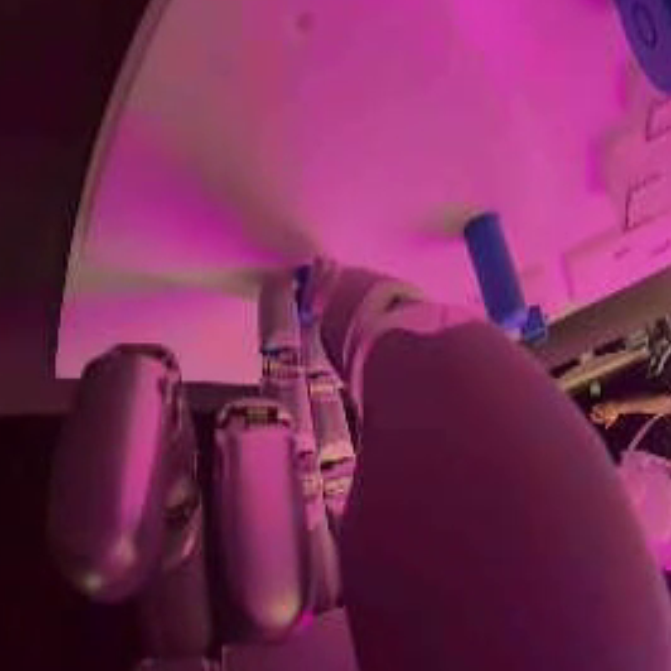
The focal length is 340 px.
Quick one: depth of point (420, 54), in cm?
7.9 centimeters, roughly.
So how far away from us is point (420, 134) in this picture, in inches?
About 4.0 inches from the camera.
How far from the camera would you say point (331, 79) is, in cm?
Roughly 8.3 centimeters.
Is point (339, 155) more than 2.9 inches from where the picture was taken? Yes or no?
yes
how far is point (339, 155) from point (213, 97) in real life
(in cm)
That's roughly 4.1 centimeters.
